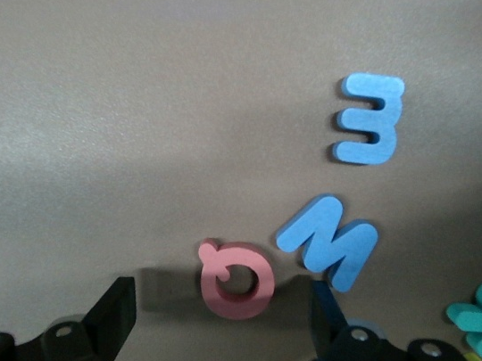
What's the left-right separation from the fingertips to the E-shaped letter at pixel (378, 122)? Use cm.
right 6.5
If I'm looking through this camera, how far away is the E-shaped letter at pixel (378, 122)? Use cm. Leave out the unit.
14.0
